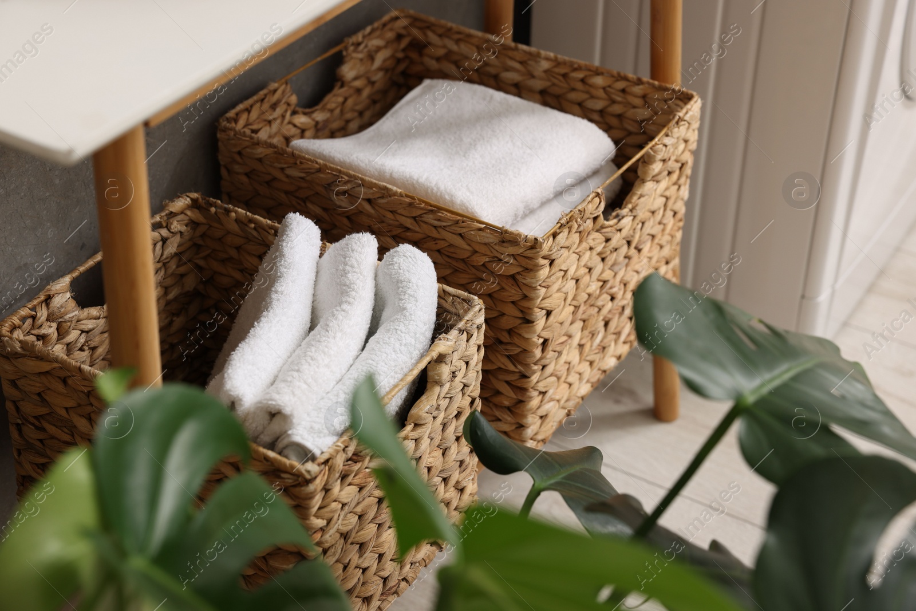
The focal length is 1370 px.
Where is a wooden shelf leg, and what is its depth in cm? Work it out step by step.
Location: (127, 256)
Edges: (118, 138), (138, 384)
Span in pixels = √((138 − 118)² + (384 − 138)²) = 247 px
Real span ≈ 16.0 cm
Depth = focal length × real span / span in pixels = 1370 × 16.0 / 247 = 88.7 cm
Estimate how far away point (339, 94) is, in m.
1.365
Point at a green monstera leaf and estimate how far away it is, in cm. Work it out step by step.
Location: (158, 461)
Edges: (118, 536), (199, 389)
Span in pixels = √((199 − 118)² + (536 − 389)²) = 168 px
Real span ≈ 9.0 cm
Depth = focal length × real span / span in pixels = 1370 × 9.0 / 168 = 73.4 cm
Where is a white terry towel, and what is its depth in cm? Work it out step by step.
Location: (471, 150)
Edges: (289, 145), (611, 153)
Span in pixels = √((611 − 289)² + (153 − 145)²) = 322 px
Real span ≈ 29.9 cm
Depth = focal length × real span / span in pixels = 1370 × 29.9 / 322 = 127.2 cm
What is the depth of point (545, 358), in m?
1.198
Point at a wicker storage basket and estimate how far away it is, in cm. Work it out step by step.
Location: (478, 256)
Edges: (273, 84), (676, 275)
Span in pixels = √((676 − 273)² + (275 − 84)²) = 446 px
Real span ≈ 40.4 cm
Depth = focal length × real span / span in pixels = 1370 × 40.4 / 446 = 124.1 cm
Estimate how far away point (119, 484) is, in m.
0.719
